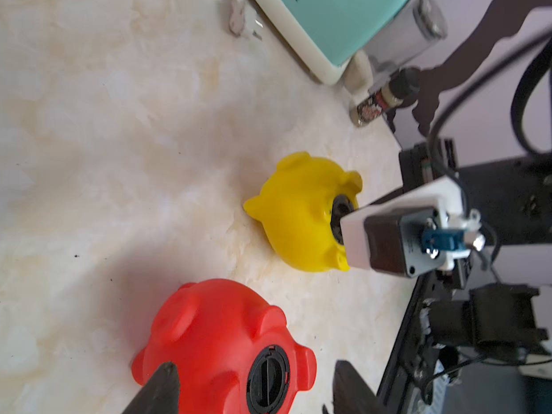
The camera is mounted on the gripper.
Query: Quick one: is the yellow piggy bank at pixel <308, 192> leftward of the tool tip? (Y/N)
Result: N
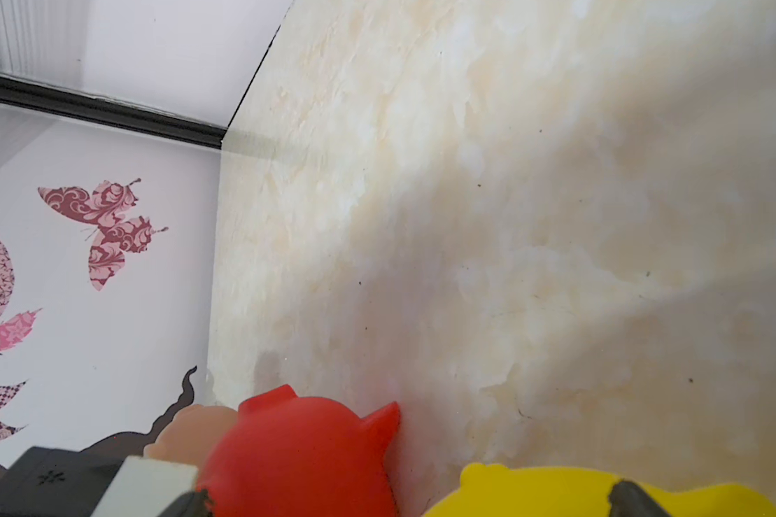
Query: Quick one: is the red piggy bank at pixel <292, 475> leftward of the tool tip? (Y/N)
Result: Y
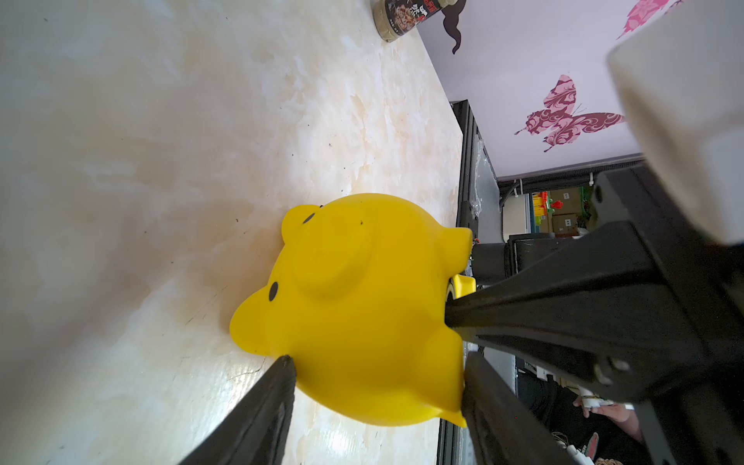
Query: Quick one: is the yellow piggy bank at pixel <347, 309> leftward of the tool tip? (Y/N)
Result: Y
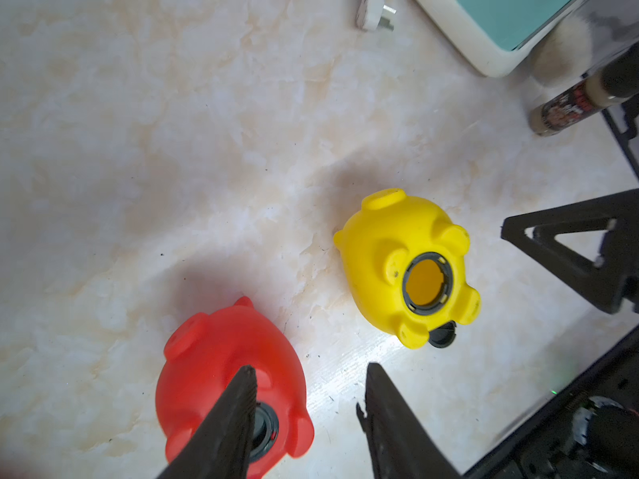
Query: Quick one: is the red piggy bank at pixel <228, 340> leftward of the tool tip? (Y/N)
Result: Y
